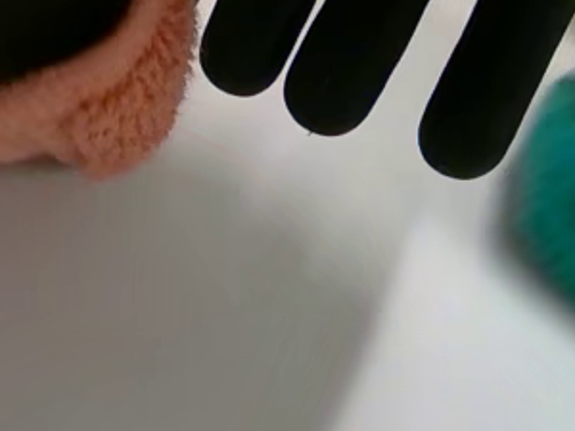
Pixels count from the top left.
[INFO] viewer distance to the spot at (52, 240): 155 mm
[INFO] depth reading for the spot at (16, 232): 151 mm
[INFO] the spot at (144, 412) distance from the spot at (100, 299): 25 mm
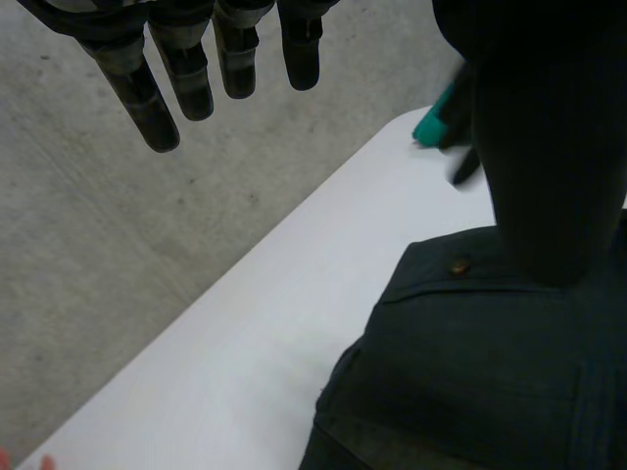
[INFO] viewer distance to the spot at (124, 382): 575 mm
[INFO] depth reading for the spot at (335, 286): 464 mm
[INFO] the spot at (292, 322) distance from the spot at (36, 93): 486 mm
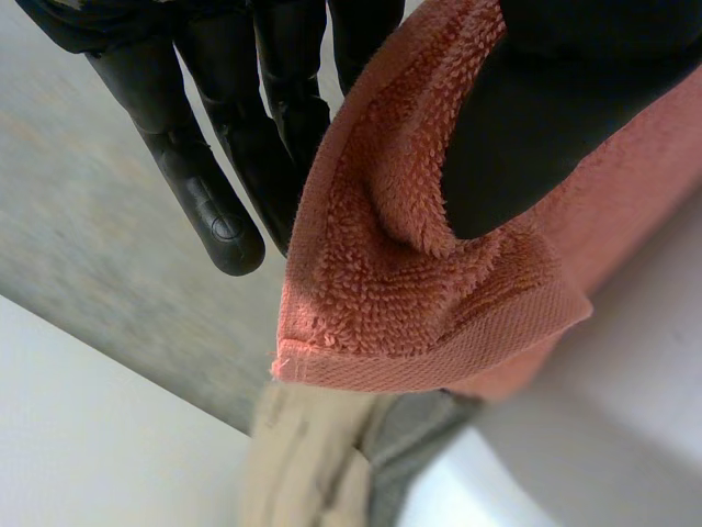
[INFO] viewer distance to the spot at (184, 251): 691 mm
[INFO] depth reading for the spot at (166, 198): 674 mm
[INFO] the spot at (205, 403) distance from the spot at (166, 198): 349 mm
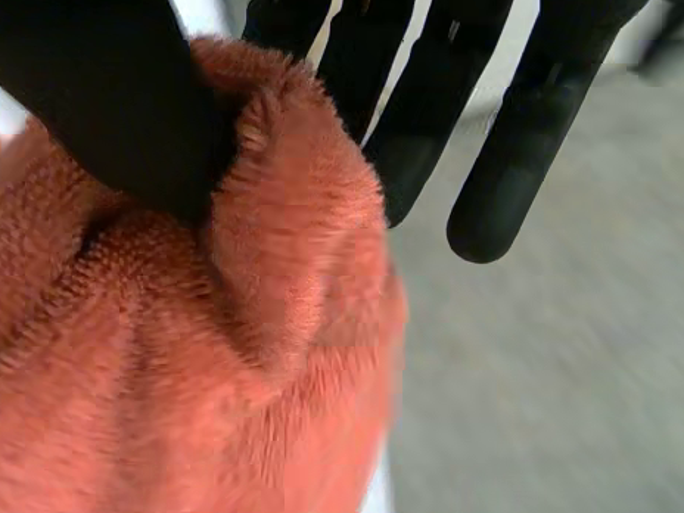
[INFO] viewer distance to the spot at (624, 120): 782 mm
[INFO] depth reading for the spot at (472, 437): 640 mm
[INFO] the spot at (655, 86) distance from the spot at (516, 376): 445 mm
